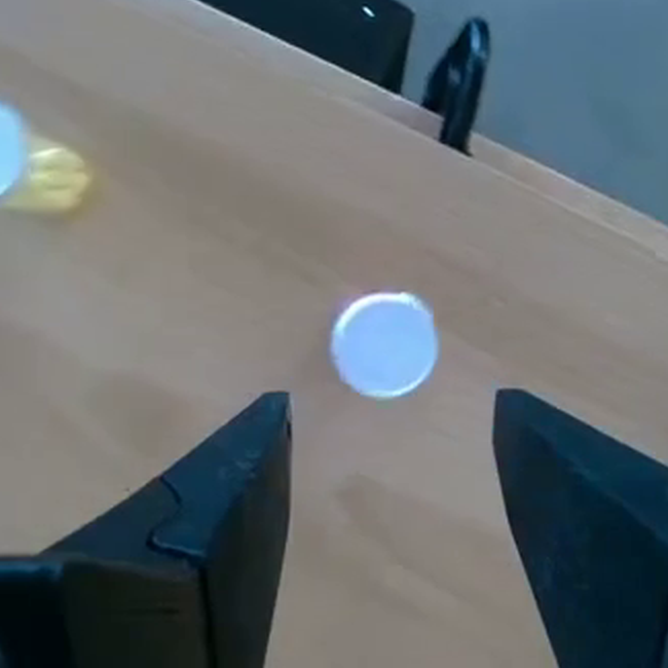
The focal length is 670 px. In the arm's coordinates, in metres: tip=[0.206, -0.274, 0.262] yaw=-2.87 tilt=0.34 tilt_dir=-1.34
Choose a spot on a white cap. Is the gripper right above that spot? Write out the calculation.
White cap: at (383, 334)
Spot straight below the gripper: (378, 371)
Error right in the image ≈ 0.000 m
Error up in the image ≈ 0.009 m
Image right, in the arm's axes = (cos(yaw), sin(yaw)) = (cos(-2.87), sin(-2.87)) = (-0.963, -0.268)
Image up, in the arm's axes = (-sin(yaw), cos(yaw)) = (0.268, -0.963)
Move = error right × image right + error up × image up = 0.000 × (-0.963, -0.268) + 0.009 × (0.268, -0.963) = (0.002, -0.009) m
New position = tip + move = (0.206, -0.274) + (0.002, -0.009) = (0.208, -0.283) m
Length of the move = √(0.002² + (-0.009)²) = 0.009 m
Lined up (within 0.02 m)? 0.009 < 0.02, so yes
